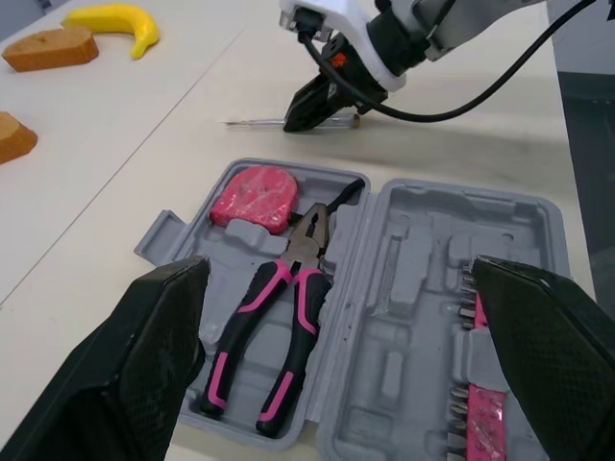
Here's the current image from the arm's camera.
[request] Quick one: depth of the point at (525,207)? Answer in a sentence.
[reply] From the lens, the point at (525,207) is about 26.0 cm away.
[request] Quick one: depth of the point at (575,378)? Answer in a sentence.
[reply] From the lens, the point at (575,378) is about 6.4 cm away.
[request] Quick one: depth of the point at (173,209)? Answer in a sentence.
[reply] From the lens, the point at (173,209) is about 33.3 cm away.
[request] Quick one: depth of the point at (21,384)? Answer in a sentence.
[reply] From the lens, the point at (21,384) is about 24.7 cm away.
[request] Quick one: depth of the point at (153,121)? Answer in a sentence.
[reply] From the lens, the point at (153,121) is about 43.4 cm away.
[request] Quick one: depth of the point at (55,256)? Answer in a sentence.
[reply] From the lens, the point at (55,256) is about 31.8 cm away.
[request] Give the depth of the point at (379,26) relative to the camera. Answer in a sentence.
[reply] The point at (379,26) appears at a camera distance of 27.3 cm.
